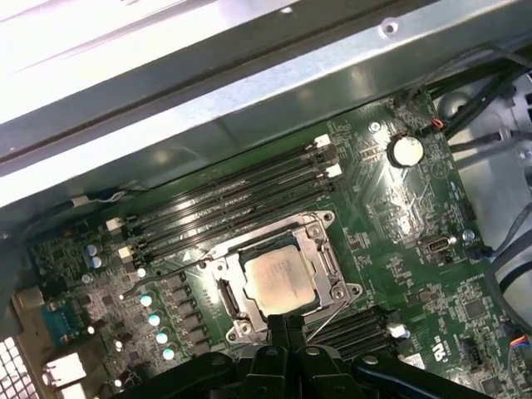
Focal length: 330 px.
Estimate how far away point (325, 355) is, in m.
0.112
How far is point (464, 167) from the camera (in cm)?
24.1
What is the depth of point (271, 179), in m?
0.227
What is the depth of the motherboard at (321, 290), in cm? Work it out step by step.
True size ≈ 28.2 cm
Opposite edges: (85, 370), (479, 238)
Apparent size = √((479 − 85)² + (370 − 238)²) = 416 px
Distance = focal length × true size ÷ apparent size = 330 × 28.2 ÷ 416 = 22.4 cm
